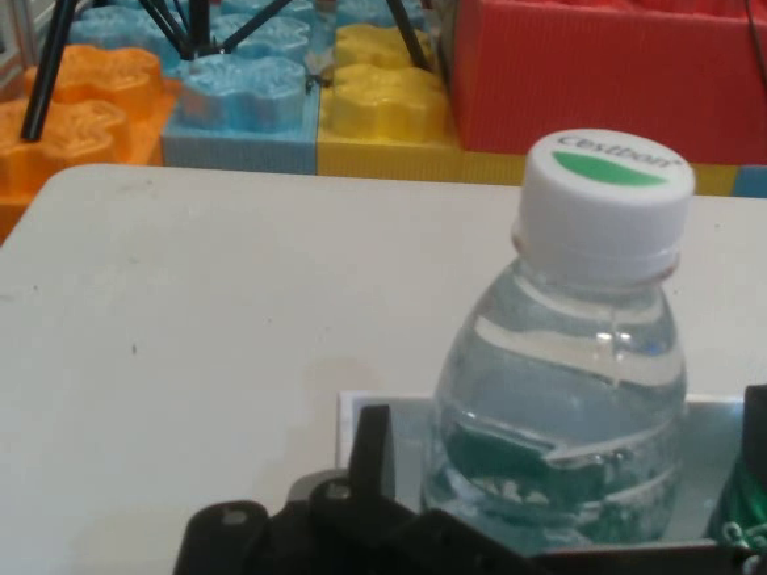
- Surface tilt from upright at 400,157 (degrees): 4
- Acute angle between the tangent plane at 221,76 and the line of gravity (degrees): 87
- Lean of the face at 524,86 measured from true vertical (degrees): 1
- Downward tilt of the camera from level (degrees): 35
